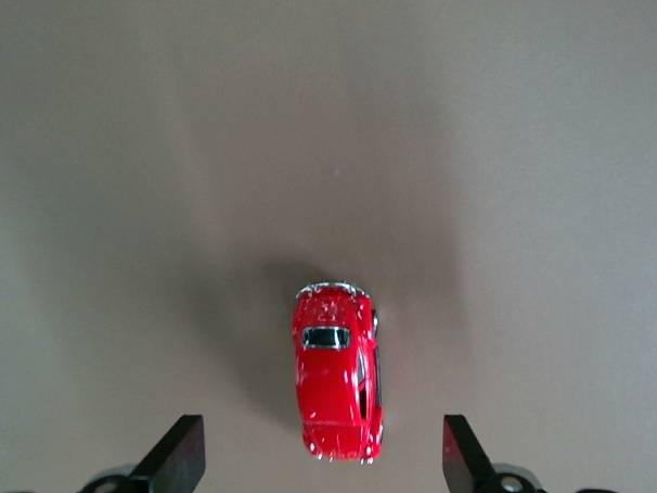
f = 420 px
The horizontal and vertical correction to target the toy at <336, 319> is zero centimetres right and three centimetres up.
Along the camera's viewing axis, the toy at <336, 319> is twenty-one centimetres out.
